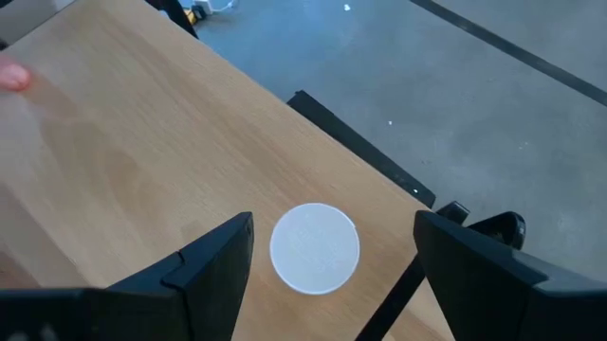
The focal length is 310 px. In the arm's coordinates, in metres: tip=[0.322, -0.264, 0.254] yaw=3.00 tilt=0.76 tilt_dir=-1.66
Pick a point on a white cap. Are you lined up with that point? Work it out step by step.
White cap: pixel (315, 244)
Going straight down, the gripper lands at: (336, 245)
Gap right in the image ≈ -0.011 m
Gap up in the image ≈ 0.000 m
Image right, in the arm's axes = (cos(yaw), sin(yaw)) = (cos(3.00), sin(3.00)) = (-0.990, 0.141)
Image up, in the arm's axes = (-sin(yaw), cos(yaw)) = (-0.141, -0.990)
Move = gap right × image right + gap up × image up = -0.011 × (-0.990, 0.141) + 0.000 × (-0.141, -0.990) = (0.011, -0.002) m
Goal = tip + move = (0.322, -0.264) + (0.011, -0.002) = (0.333, -0.266) m
Distance to move = √(0.011² + (-0.002)²) = 0.011 m
Lined up (within 0.02 m)? 0.011 < 0.02, so yes
